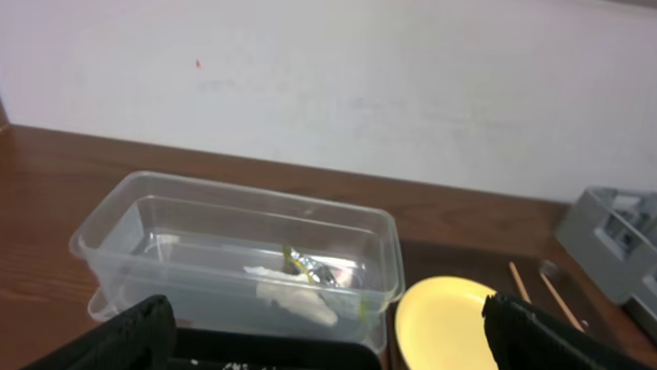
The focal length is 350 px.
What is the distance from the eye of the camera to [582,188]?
696mm

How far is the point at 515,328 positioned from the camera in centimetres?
7.5

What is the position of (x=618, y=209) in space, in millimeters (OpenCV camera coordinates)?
(515, 44, 613)

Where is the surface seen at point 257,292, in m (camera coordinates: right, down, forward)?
(-0.068, 0.104, 0.336)

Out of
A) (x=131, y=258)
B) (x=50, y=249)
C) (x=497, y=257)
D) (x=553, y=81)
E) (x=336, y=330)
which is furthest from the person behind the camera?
(x=553, y=81)

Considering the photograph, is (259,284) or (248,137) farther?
(248,137)

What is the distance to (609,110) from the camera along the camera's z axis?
603mm

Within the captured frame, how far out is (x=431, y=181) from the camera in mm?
690

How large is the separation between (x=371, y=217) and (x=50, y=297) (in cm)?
36.6

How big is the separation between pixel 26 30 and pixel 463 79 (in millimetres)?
703

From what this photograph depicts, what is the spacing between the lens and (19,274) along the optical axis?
39.0 cm

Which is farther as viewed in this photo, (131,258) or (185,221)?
(185,221)

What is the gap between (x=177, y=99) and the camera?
0.605 metres

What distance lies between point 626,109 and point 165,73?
2.595 ft

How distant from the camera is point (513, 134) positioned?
63.1 centimetres

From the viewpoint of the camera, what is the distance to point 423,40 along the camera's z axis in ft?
1.787

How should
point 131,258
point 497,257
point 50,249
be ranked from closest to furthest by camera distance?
point 131,258 < point 50,249 < point 497,257

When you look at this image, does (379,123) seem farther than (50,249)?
Yes

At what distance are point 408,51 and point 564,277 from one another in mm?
419

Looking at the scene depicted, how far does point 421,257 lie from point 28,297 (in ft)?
1.573

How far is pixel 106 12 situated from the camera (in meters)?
0.531

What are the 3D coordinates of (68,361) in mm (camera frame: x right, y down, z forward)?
(-47, 32, 62)

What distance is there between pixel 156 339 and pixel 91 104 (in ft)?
2.204
